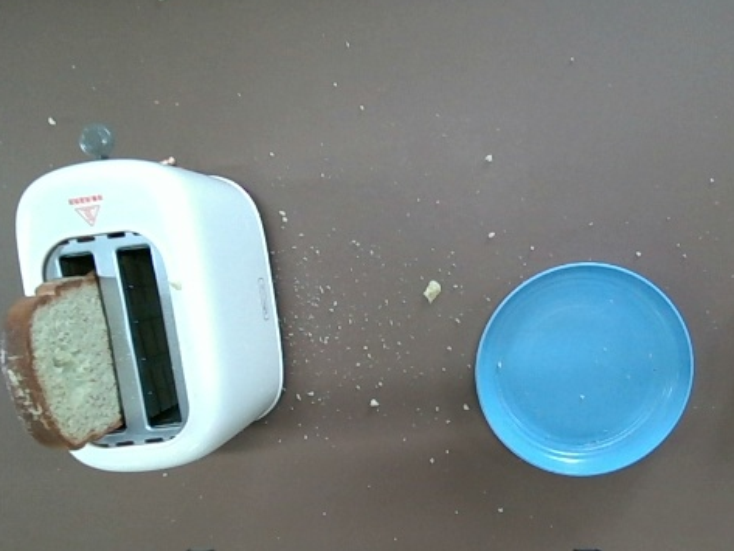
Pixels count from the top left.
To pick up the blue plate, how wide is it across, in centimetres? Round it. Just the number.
20

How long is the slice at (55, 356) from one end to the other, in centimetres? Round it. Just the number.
11

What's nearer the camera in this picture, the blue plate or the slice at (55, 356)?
slice

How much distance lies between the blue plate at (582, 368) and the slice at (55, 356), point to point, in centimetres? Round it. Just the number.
42

